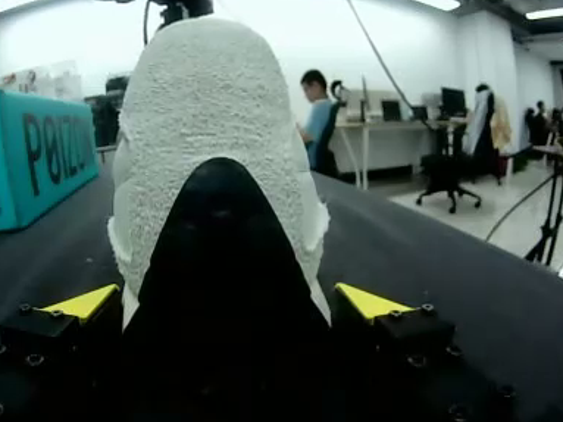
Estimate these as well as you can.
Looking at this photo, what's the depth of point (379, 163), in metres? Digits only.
3.779
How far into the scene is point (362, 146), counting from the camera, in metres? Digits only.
3.438
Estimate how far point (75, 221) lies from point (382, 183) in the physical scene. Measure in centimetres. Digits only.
372.1
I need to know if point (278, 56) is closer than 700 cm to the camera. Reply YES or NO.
YES
